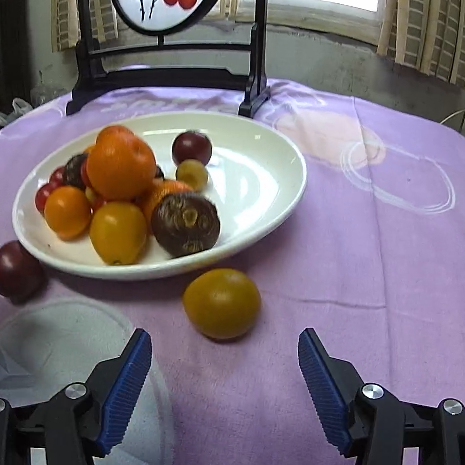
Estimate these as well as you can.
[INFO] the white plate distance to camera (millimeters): 263
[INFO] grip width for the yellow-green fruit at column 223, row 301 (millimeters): 39
